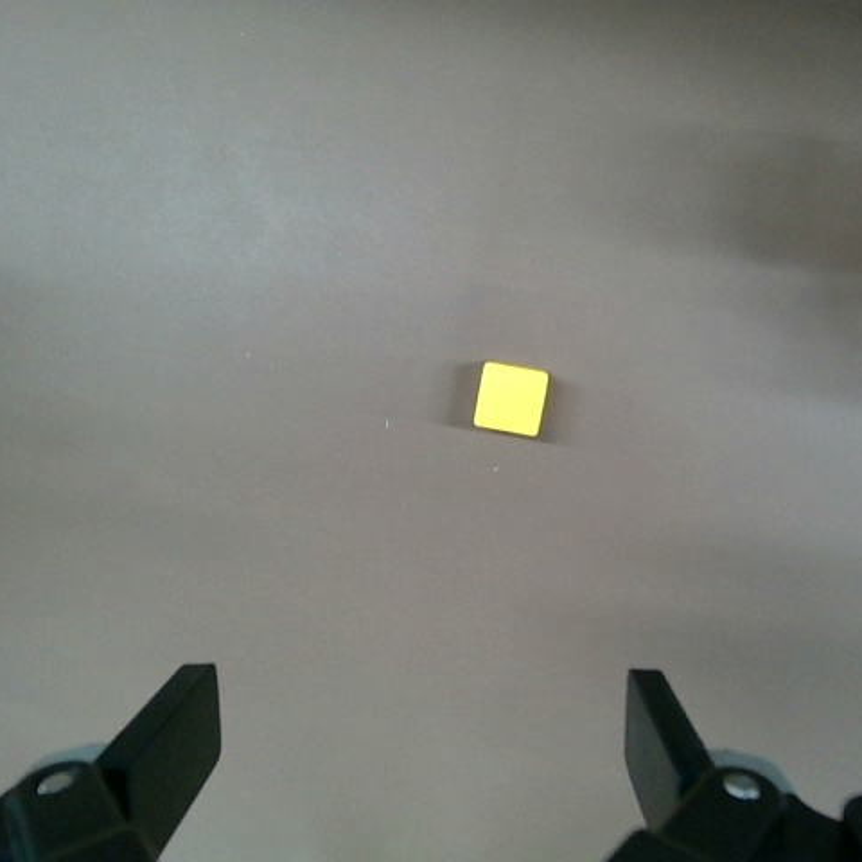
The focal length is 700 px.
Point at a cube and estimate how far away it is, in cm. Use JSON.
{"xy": [512, 401], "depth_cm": 53.6}
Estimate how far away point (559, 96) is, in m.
0.54
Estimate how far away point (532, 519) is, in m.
0.59
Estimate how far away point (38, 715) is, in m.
0.64
